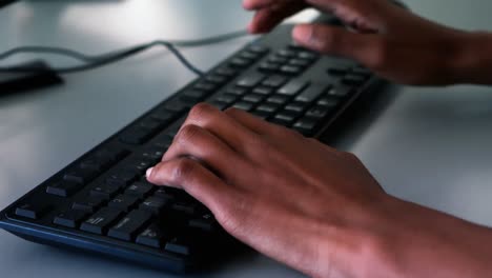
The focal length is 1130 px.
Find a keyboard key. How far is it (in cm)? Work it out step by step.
Position in the image: (129, 225)
Opposite edges: (109, 236), (149, 213)
Apparent size = sqrt((149 - 109)**2 + (236 - 213)**2) = 46 px
Real size ~ 2.6 cm
Distance from the camera = focal length * real size / apparent size = 1130 * 2.6 / 46 = 63.9 cm
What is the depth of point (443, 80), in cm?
84.0
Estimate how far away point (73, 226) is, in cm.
63.9
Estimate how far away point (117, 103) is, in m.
0.84
